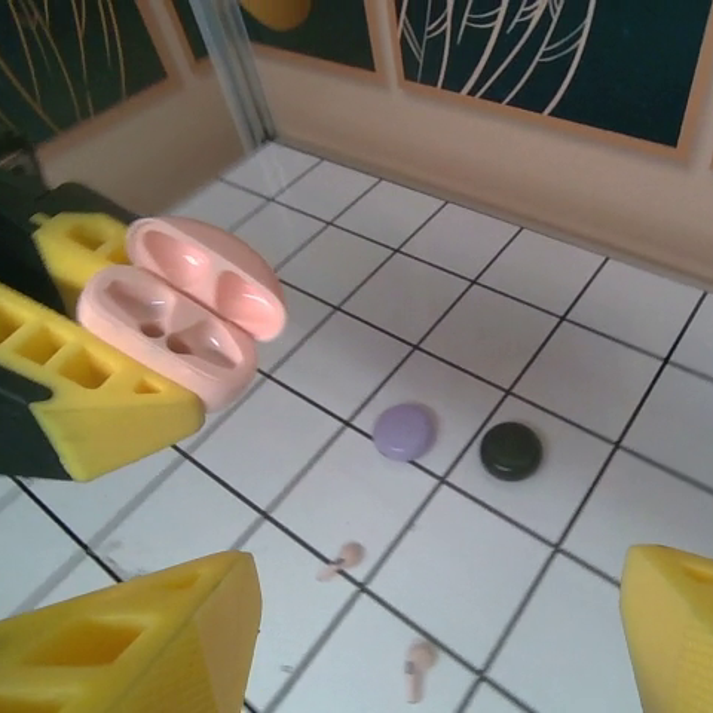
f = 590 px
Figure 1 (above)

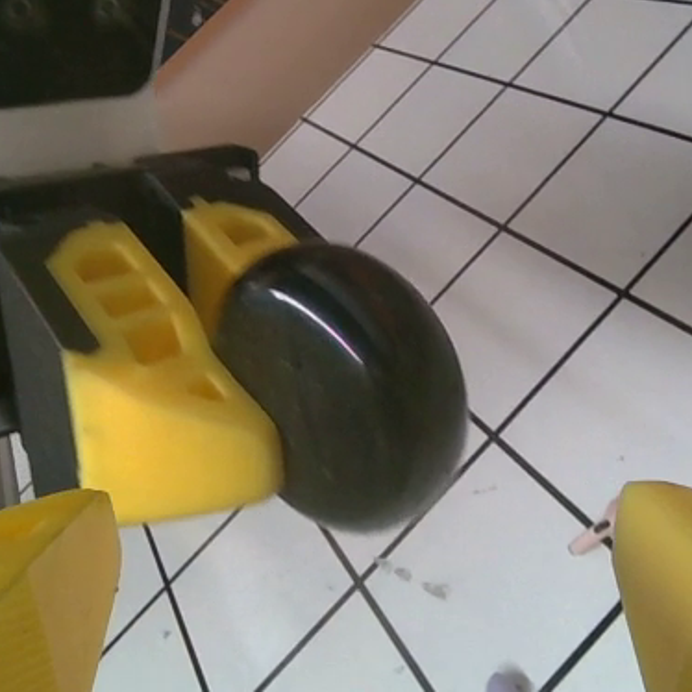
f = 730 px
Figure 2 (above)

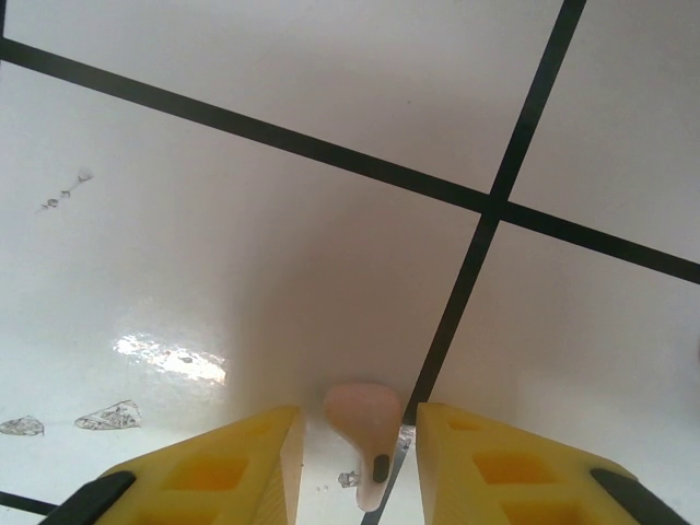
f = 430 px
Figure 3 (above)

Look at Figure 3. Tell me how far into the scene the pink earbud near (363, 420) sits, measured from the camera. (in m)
0.092m
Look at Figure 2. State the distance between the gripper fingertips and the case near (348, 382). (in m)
0.020m
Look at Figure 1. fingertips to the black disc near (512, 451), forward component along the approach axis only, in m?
0.305m
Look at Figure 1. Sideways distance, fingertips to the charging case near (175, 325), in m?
left by 0.070m
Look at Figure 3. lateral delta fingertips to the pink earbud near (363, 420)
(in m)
right by 0.001m
